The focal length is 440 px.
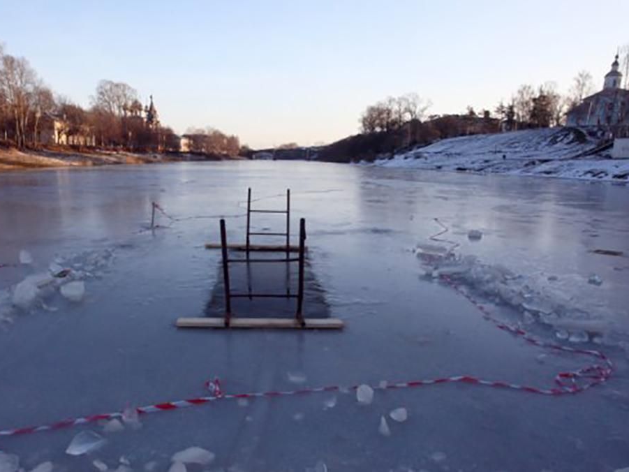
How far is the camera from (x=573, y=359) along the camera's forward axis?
4.00 meters

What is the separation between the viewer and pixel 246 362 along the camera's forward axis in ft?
12.0

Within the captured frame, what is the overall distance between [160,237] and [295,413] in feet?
22.2

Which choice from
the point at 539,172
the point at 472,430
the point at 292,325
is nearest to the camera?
the point at 472,430

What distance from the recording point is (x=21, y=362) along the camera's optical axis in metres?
3.48

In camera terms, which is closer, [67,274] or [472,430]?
[472,430]

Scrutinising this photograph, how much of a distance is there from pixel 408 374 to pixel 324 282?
2.59 meters

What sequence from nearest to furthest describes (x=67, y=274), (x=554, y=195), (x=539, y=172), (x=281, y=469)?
(x=281, y=469), (x=67, y=274), (x=554, y=195), (x=539, y=172)

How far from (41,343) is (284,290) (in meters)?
2.81

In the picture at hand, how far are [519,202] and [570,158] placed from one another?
37.0 meters

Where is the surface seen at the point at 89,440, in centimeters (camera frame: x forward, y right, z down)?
(255, -138, 125)

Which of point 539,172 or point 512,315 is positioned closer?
point 512,315

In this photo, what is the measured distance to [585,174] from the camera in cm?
3624

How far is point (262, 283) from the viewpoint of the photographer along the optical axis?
5967mm

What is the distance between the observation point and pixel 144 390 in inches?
123

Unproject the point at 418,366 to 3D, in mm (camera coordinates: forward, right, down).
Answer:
(3726, 857, 1093)

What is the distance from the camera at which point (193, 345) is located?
3.91 m

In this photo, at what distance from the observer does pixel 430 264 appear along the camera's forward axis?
7.12 m

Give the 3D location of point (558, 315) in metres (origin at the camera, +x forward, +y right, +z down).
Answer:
(4.93, 2.60, 0.86)

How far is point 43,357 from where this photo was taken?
3.57 metres

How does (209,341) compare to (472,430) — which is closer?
(472,430)

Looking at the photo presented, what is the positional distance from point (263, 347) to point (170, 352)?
0.83 metres

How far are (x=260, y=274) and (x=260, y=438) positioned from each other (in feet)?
12.4
